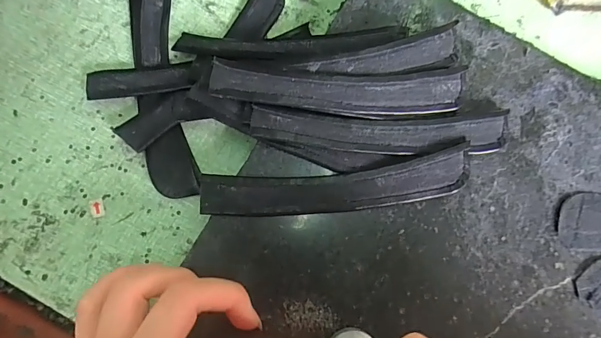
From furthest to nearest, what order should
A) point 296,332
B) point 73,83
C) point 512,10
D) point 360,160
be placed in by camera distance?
point 512,10, point 73,83, point 360,160, point 296,332

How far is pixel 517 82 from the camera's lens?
0.841 feet

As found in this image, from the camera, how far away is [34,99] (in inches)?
9.78

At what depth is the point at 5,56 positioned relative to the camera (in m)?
0.254

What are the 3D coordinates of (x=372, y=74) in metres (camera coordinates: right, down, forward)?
(0.046, -0.060, 0.235)

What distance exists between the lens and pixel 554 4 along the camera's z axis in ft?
0.962

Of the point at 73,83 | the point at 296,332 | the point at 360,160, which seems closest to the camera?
the point at 296,332

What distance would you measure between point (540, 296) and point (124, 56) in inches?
12.35

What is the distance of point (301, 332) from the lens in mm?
209

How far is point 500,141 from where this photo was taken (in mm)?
238

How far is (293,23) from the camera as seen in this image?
281mm

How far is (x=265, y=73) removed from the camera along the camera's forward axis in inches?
8.98

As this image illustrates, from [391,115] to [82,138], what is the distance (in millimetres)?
203

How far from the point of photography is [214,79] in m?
0.225

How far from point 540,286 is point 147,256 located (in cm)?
24.3

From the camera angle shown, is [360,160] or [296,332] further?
[360,160]

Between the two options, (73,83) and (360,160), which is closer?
(360,160)

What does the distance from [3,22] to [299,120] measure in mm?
222

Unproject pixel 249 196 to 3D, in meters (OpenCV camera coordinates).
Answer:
(-0.030, 0.017, 0.222)

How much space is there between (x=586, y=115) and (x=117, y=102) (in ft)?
1.053

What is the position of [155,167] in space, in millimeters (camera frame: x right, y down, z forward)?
(-94, -1, 241)

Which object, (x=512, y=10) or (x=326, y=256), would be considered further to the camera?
(x=512, y=10)
